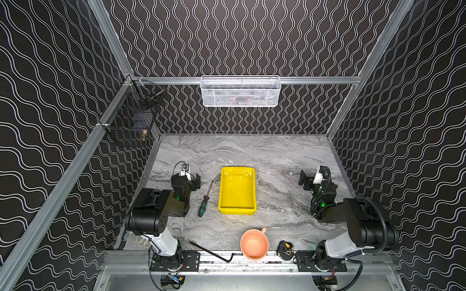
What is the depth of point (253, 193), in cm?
88.5
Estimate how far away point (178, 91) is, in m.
1.031
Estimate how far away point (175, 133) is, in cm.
127.3
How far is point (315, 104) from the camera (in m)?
1.099
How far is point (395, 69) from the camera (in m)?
0.766
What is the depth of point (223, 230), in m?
0.844
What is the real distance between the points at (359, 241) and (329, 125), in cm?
90.6
